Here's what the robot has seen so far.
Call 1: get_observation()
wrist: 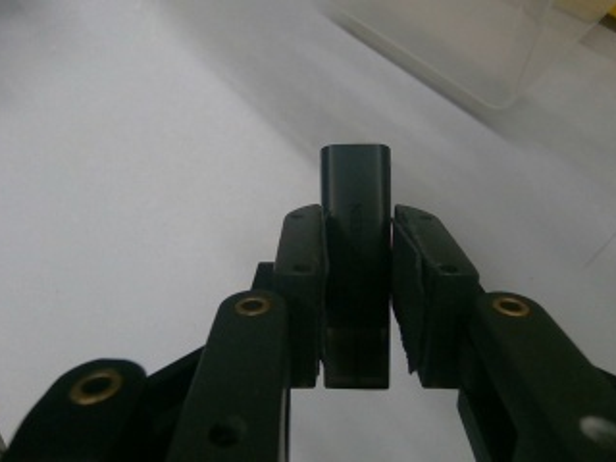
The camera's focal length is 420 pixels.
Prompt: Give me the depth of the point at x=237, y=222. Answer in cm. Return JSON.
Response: {"estimate_cm": 18.8}

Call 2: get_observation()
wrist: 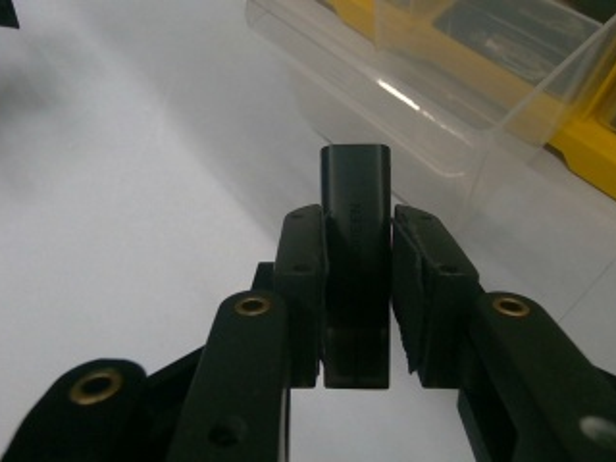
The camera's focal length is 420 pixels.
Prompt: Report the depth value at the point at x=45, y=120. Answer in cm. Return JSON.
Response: {"estimate_cm": 30.2}

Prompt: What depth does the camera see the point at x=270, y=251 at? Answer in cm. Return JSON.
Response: {"estimate_cm": 23.3}

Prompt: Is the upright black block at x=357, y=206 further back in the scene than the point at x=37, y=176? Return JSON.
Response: {"estimate": false}

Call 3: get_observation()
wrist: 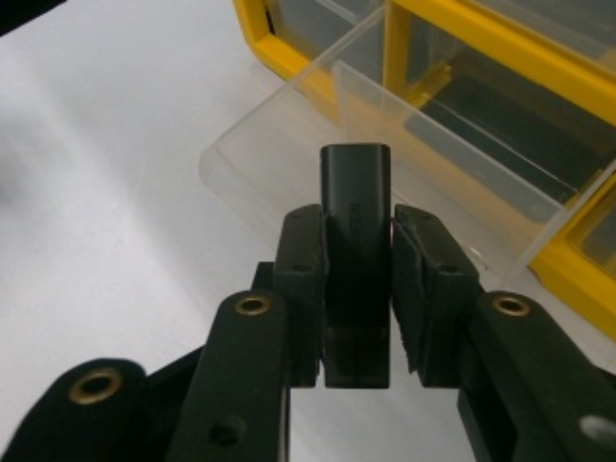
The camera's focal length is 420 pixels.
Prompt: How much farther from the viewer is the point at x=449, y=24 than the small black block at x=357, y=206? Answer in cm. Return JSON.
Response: {"estimate_cm": 7.4}

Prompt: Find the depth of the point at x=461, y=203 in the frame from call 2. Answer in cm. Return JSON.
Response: {"estimate_cm": 18.0}

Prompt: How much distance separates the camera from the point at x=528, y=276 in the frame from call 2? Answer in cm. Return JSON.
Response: {"estimate_cm": 20.7}

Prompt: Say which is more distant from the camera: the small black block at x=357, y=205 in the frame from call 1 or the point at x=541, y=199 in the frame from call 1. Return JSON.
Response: {"estimate": "point at x=541, y=199 in the frame from call 1"}

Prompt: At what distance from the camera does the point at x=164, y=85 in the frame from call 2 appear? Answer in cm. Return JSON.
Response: {"estimate_cm": 30.3}

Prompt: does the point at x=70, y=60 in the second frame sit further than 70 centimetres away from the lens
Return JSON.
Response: {"estimate": false}

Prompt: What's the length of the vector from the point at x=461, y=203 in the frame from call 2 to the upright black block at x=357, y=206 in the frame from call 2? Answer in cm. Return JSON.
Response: {"estimate_cm": 10.7}

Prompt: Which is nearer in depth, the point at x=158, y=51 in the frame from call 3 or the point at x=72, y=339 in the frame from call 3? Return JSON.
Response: {"estimate": "point at x=72, y=339 in the frame from call 3"}

